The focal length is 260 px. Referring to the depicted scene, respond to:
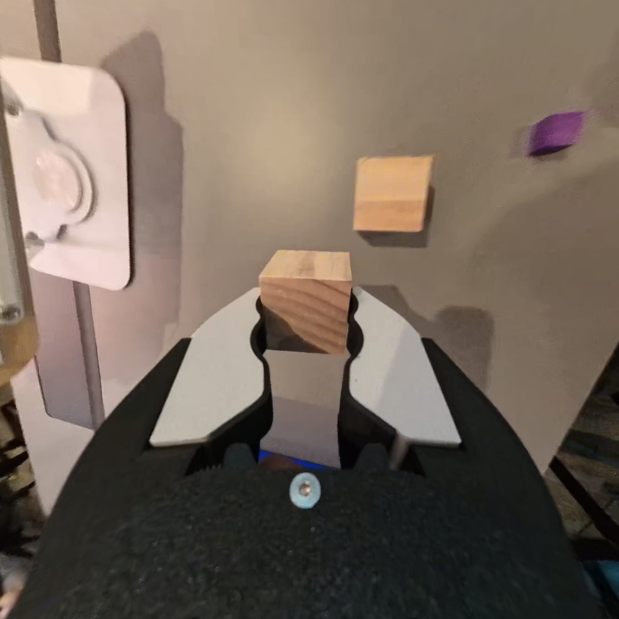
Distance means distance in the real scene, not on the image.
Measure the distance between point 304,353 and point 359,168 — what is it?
0.642 ft

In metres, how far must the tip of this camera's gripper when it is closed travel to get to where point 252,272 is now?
0.161

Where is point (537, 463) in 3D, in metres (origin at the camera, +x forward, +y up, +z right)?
(0.280, -0.166, 0.246)

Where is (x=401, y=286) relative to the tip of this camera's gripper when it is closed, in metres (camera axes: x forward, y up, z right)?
(0.116, 0.013, 0.093)

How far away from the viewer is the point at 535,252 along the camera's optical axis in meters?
0.228

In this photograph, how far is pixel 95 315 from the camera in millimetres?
351

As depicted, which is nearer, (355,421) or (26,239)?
(355,421)

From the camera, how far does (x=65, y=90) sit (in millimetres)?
269

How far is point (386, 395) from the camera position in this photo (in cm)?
7.2

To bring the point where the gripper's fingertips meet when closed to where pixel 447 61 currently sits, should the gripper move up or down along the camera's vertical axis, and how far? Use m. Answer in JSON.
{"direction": "up", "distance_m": 0.186}

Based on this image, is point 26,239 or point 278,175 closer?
point 278,175

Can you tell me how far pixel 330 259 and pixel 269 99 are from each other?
0.674ft

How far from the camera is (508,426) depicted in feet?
0.210

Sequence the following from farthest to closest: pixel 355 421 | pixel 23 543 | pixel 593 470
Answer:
pixel 23 543 → pixel 593 470 → pixel 355 421

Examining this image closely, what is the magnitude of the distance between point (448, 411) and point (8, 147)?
11.80 inches

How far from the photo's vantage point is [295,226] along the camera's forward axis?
26.4 cm

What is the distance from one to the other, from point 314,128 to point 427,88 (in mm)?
96

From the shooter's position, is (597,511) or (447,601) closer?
(447,601)

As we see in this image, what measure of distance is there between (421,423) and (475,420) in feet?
0.046

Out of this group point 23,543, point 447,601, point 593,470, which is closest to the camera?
point 447,601

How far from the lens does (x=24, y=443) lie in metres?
1.565

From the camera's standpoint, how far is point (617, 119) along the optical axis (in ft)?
0.635

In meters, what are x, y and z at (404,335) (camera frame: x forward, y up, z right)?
(0.094, -0.009, 0.034)

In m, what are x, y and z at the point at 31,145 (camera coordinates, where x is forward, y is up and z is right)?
(0.289, 0.182, -0.310)

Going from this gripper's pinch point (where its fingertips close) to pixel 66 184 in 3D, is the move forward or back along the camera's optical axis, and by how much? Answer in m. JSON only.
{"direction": "forward", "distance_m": 0.146}

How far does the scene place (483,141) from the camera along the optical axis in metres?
0.213

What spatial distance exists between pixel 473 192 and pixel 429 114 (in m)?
0.075
